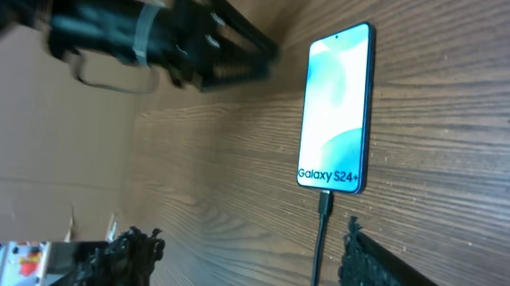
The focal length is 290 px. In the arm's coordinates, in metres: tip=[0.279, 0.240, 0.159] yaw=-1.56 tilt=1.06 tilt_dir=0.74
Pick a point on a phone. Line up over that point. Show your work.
Phone: pixel (332, 159)
Where the gripper would land: (441, 234)
Error right in the image ≈ -0.079 m
Error up in the image ≈ 0.065 m
Image right, in the arm's axes = (cos(yaw), sin(yaw)) = (cos(-1.56), sin(-1.56)) = (0.011, -1.000)
Image up, in the arm's axes = (-sin(yaw), cos(yaw)) = (1.000, 0.011)
Move = error right * image right + error up * image up = -0.079 * (0.011, -1.000) + 0.065 * (1.000, 0.011) = (0.064, 0.080) m
New position = tip + move = (0.279, 0.240) + (0.064, 0.080) = (0.343, 0.320) m
Length of the move = sqrt(0.064^2 + 0.080^2) = 0.102 m
Lined up before moving (within 0.02 m)? 0.102 >= 0.02, so no
